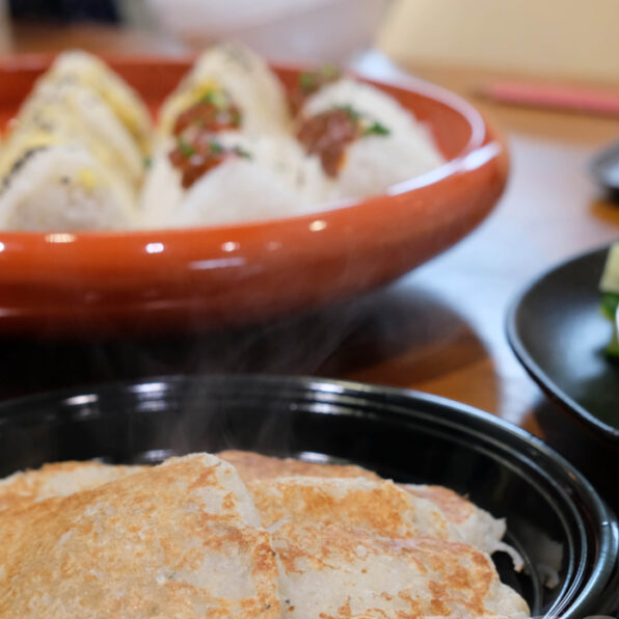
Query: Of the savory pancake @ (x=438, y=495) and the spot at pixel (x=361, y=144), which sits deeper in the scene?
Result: spot at pixel (x=361, y=144)
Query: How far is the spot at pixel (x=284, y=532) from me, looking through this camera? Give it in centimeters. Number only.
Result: 43.0
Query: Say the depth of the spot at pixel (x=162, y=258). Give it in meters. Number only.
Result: 0.539
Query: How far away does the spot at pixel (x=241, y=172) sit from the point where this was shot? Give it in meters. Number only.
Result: 0.633
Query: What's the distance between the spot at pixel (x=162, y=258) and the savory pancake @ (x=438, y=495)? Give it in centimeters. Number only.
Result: 14.2
